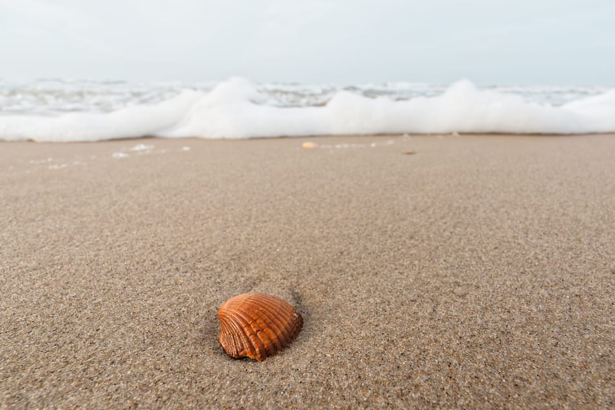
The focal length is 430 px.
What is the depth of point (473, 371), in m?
0.163
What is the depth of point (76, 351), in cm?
17.0
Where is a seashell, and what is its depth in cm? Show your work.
Pixel: (257, 325)
Edges: (220, 329), (302, 320)
Size in pixels = √((302 - 220)² + (329 - 320)²) = 82 px
Actual size ≈ 3.5 cm
Distance from the camera = focal length · actual size / size in pixels = 430 · 3.5 / 82 = 18.4 cm
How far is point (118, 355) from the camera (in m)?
0.169
